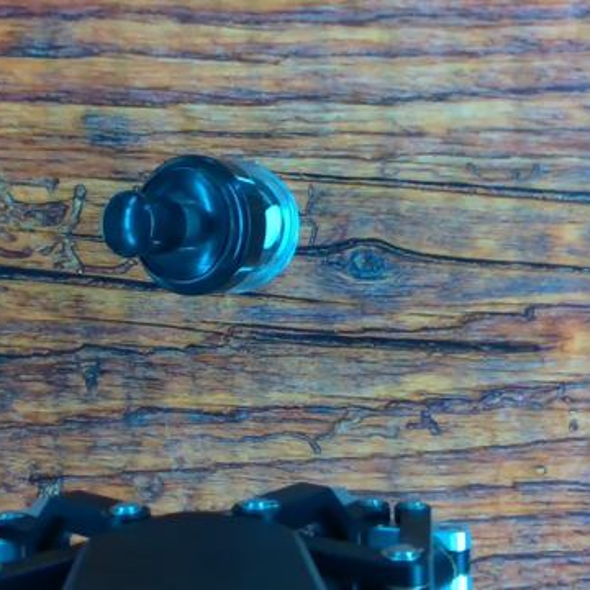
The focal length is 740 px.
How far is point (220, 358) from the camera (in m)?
0.450
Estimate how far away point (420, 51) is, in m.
0.448
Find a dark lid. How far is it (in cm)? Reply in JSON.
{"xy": [177, 222], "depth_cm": 31.6}
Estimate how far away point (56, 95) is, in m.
0.445
